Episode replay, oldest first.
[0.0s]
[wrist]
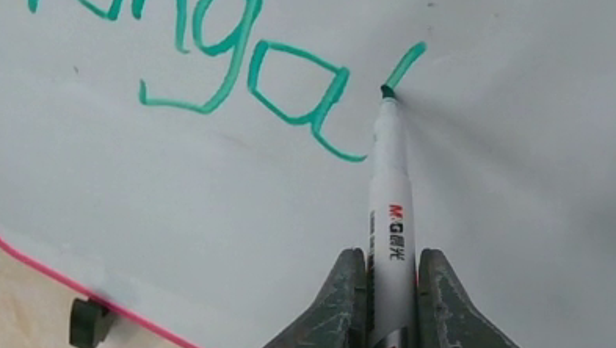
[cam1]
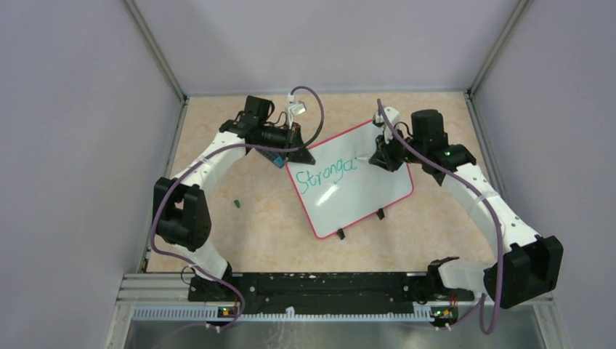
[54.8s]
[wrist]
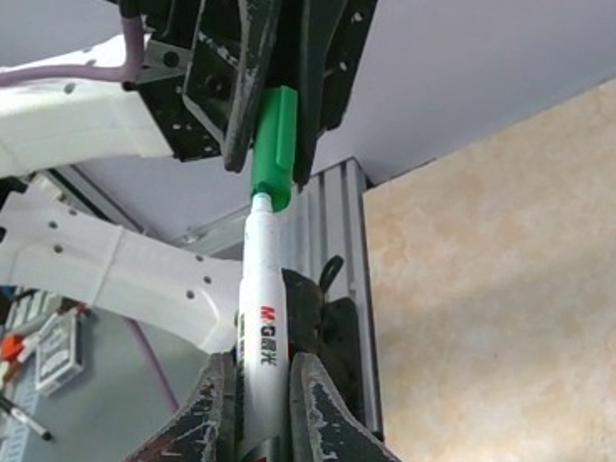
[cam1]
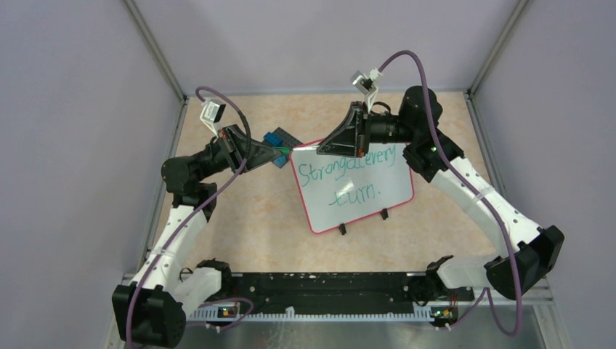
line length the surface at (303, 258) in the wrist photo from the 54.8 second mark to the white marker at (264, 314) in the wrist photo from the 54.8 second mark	655 mm
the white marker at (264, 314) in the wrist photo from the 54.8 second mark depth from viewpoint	143 mm
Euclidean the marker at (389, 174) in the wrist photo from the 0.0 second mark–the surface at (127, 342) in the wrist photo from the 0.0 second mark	267 mm
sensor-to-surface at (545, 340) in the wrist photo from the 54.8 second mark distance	581 mm
